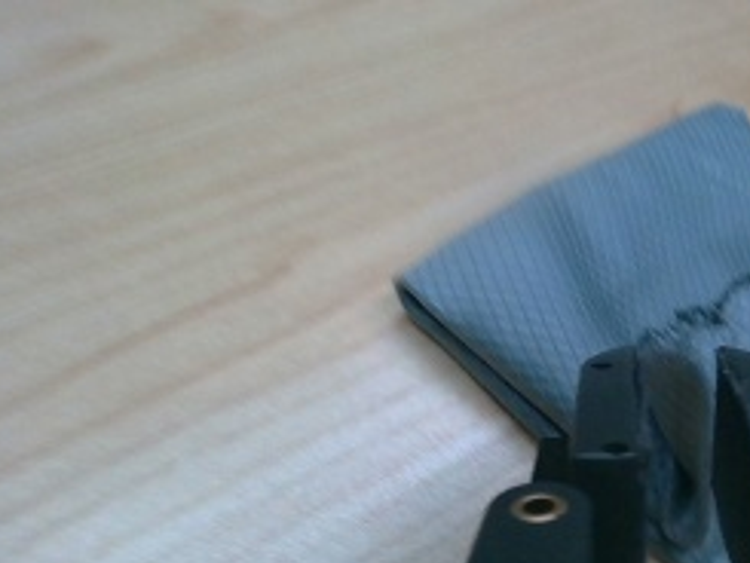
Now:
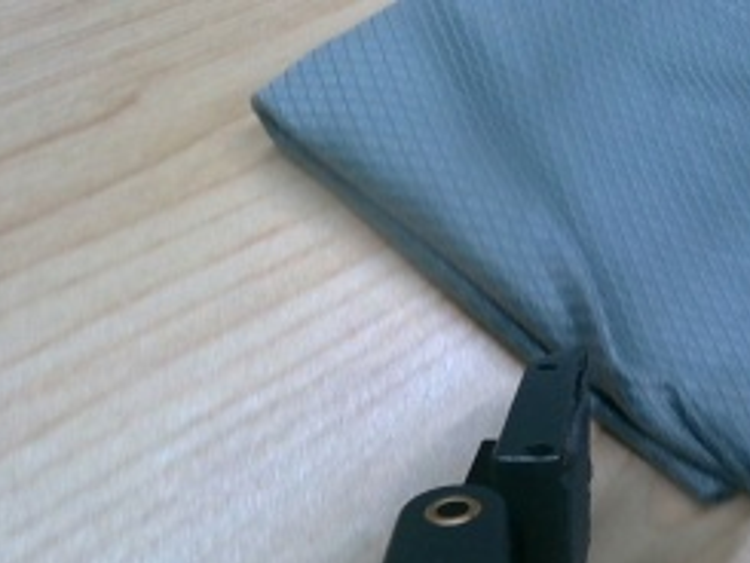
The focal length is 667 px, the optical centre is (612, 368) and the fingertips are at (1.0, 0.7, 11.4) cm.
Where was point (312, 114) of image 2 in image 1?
[453, 298]
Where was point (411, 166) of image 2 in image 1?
[541, 349]
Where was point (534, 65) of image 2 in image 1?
[629, 255]
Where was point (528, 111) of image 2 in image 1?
[623, 295]
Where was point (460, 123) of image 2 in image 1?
[579, 310]
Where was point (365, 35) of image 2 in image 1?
[496, 230]
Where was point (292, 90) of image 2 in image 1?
[435, 275]
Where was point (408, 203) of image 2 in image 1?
[536, 381]
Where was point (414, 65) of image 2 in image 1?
[540, 258]
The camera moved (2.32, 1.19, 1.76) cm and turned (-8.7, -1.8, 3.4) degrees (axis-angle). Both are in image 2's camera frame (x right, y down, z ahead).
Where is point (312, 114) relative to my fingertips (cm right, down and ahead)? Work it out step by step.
Same point in image 1: (453, 298)
Lens distortion: small
With the camera's turn undone = (453, 298) rotated by (8.7, 1.8, -3.4) degrees = (464, 203)
Parallax in x = 464 − 312 = 152 px
Pixels from centre = 464 − 612 = -148 px
Depth = (focal length × move right − pixels from centre × move ahead) / parallax = (667 × 2.32 − (-148) × 1.76) / 152 = (1547.44 − (-260.48)) / 152 = 1807.92 / 152 = 11.9 cm
Right of the camera = (x − centre x) × depth / focal length = (312 − 612) × 11.9 / 667 = -5.4 cm
Down from the camera = (y − centre y) × depth / focal length = (114 − 368) × 11.9 / 667 = -4.5 cm
From the fingertips = (right, down, depth) − fingertips = (-5.4, -4.5, 11.9) − (1.0, 0.7, 11.4) = (-6.4, -5.2, 0.5) cm
If I closed now, would that point be between the fingertips? no
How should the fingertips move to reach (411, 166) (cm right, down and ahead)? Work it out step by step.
Same point in image 1: (541, 349)
Lens distortion: small
With the camera's turn undone = (541, 349) rotated by (8.7, 1.8, -3.4) degrees = (557, 250)
Parallax in x = 557 − 411 = 146 px
Pixels from centre = 557 − 612 = -55 px
Depth = (focal length × move right − pixels from centre × move ahead) / parallax = (667 × 2.32 − (-55) × 1.76) / 146 = (1547.44 − (-96.8)) / 146 = 1644.24 / 146 = 11.3 cm
Right of the camera = (x − centre x) × depth / focal length = (411 − 612) × 11.3 / 667 = -3.4 cm
Down from the camera = (y − centre y) × depth / focal length = (166 − 368) × 11.3 / 667 = -3.4 cm
From the fingertips = (right, down, depth) − fingertips = (-3.4, -3.4, 11.3) − (1.0, 0.7, 11.4) = (-4.4, -4.1, -0.1) cm
If I closed now, would that point be between the fingertips? no
